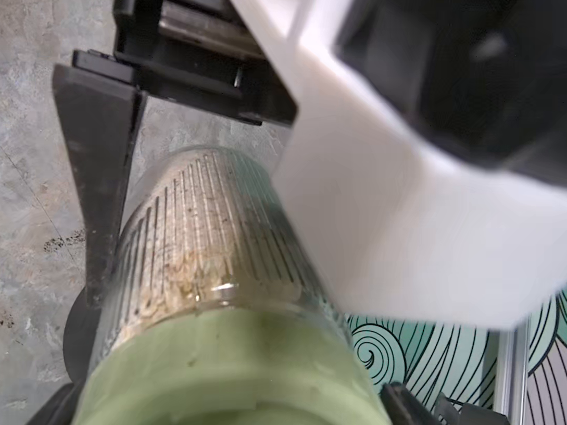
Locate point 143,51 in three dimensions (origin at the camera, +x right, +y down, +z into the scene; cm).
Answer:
(-3.7, -4.0, 8.8)

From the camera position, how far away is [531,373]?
0.534m

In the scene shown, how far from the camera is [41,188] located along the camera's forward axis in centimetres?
36.8

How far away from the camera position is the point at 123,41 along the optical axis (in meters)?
0.084

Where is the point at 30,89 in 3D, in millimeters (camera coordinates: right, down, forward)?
(-287, -130, 355)

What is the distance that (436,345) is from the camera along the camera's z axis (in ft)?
1.972

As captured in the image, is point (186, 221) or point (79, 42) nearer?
point (186, 221)

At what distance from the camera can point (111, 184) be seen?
0.096 metres

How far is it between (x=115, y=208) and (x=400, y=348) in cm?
61.0

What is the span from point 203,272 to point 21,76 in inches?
15.89

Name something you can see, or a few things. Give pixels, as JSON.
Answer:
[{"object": "ribbed glass jar", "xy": [206, 218]}]

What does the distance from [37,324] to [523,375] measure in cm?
62.0

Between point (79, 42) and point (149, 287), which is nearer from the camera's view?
point (149, 287)

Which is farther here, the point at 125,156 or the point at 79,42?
the point at 79,42

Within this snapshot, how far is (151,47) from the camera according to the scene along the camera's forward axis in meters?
0.089

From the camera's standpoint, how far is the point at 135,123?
0.095 m

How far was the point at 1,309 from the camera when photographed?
34.0 cm

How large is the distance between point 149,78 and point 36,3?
15.85 inches
